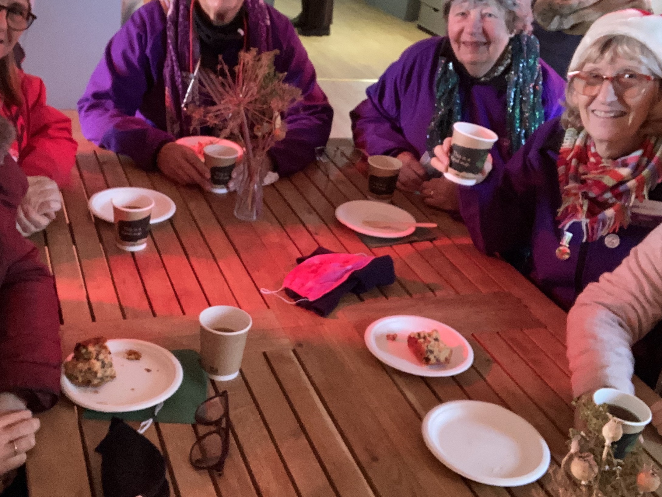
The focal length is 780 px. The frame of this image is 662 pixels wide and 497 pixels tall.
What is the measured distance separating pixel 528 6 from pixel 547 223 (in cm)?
84

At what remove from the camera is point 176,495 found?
1.15 metres

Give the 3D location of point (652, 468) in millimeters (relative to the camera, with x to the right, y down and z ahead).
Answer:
(411, 282, 1043)

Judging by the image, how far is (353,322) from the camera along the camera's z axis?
1.63 meters

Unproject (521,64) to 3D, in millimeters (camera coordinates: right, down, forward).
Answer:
(605, -585, 2515)

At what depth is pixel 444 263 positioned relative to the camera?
76.5 inches

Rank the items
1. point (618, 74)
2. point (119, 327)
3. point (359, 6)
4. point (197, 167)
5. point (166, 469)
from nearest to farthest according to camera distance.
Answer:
point (166, 469)
point (119, 327)
point (618, 74)
point (197, 167)
point (359, 6)

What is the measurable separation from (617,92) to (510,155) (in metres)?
0.74

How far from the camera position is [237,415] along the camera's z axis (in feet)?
4.33

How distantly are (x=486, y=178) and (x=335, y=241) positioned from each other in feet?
1.46

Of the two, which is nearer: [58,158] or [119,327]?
[119,327]

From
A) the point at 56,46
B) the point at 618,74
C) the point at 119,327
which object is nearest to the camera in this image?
the point at 119,327

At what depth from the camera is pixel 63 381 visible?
1.32 m

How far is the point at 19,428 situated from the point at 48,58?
2.95 m

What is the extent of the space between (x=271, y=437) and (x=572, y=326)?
67cm

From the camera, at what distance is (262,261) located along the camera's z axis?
1818mm

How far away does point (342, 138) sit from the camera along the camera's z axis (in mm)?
3086

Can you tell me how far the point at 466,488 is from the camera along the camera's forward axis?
1.25 m

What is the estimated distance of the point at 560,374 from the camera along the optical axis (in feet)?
5.12

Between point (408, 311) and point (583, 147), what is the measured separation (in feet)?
2.13

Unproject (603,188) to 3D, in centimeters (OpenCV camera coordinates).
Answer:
(64, -14, 189)

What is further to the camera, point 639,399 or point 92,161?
point 92,161
